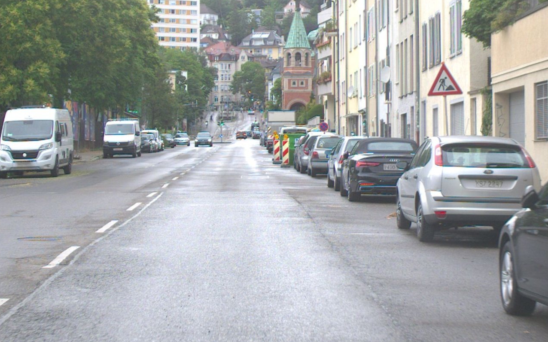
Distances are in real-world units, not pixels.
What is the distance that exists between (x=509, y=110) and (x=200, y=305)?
1172 inches

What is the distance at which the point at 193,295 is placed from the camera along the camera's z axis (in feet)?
44.2

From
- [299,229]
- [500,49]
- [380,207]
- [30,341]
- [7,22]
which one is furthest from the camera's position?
[7,22]

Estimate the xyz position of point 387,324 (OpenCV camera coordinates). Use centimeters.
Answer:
(89, 120, 1167)

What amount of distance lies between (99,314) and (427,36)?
4753cm

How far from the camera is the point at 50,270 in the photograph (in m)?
15.6

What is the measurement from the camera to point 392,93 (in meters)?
78.3

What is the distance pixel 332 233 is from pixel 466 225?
210cm

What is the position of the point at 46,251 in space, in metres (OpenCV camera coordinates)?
(-2.79, 0.97, 18.02)

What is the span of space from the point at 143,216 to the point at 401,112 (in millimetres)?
48157

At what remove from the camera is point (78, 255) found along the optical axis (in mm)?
17501

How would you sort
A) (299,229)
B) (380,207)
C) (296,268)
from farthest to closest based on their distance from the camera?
1. (380,207)
2. (299,229)
3. (296,268)

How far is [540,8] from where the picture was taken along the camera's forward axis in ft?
121

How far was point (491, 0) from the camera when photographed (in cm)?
4211

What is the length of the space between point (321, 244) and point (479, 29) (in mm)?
24054

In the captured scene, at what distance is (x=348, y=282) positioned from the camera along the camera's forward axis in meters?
14.7

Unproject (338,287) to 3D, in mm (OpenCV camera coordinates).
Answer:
(621, 1114, 14219)

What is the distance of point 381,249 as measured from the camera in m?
18.8

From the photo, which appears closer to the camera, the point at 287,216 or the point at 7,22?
the point at 287,216

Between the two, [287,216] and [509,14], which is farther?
[509,14]

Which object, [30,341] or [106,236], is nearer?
[30,341]

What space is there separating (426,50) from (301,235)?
1514 inches

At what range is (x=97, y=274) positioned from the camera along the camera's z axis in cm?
1530
